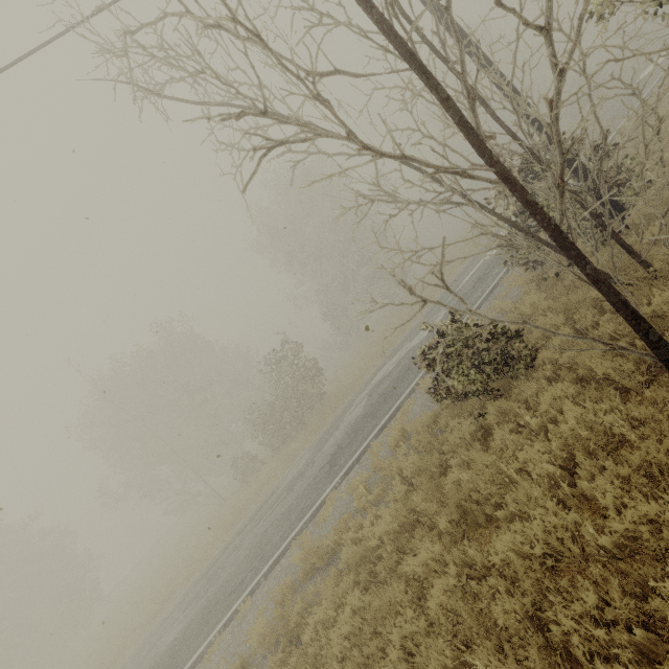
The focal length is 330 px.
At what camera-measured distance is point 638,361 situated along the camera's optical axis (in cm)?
479

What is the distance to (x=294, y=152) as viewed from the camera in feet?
24.8

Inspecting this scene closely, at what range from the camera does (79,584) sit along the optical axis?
28.6 m

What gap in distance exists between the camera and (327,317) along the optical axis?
3238 cm

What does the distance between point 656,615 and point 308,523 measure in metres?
8.62

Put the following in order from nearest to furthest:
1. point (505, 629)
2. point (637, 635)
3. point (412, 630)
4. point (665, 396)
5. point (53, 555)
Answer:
point (637, 635) < point (505, 629) < point (665, 396) < point (412, 630) < point (53, 555)

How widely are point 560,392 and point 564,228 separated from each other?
5520mm

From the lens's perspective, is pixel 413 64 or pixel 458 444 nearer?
pixel 413 64

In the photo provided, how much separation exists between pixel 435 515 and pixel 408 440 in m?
3.53

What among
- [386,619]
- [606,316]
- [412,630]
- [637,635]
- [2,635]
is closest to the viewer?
[637,635]

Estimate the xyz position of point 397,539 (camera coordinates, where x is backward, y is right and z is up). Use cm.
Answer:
(-603, 114, -370)

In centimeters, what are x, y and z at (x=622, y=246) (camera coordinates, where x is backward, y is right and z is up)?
(-567, 488, 150)

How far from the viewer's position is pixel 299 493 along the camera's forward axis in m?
12.0

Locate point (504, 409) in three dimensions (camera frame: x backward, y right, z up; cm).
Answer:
(-606, 308, -135)

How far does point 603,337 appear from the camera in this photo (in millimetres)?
5734

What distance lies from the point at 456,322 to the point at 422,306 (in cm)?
180

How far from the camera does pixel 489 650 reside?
337 centimetres

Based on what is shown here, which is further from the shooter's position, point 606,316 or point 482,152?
point 606,316

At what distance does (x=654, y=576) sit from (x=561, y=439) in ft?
6.40

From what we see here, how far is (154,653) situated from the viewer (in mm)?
11219

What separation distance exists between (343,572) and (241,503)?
48.7 feet

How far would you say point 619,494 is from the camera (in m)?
3.52
